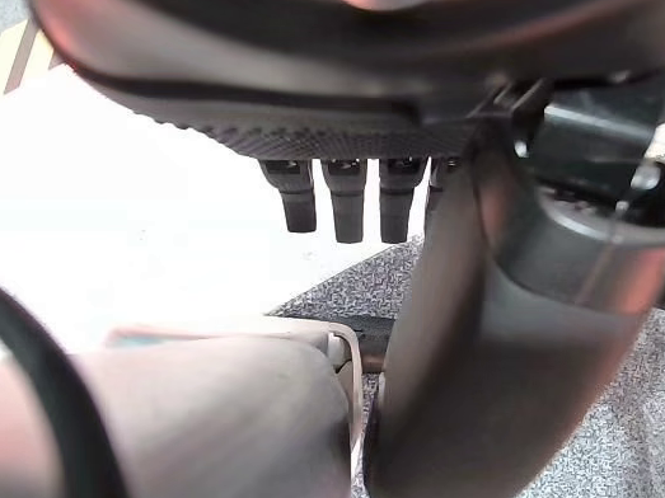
the surface at (460, 135) z distance from camera (cm): 6.5
camera proximity the surface at (260, 311) vs the surface at (66, 20): surface at (66, 20)
the surface at (230, 127) / the surface at (66, 20) distance (cm): 2.5
Distance (the surface at (260, 311), the surface at (214, 125)) (cm): 45.7
depth at the surface at (605, 405) (cm): 49.3
the surface at (392, 463) distance from viewpoint (cm): 9.6
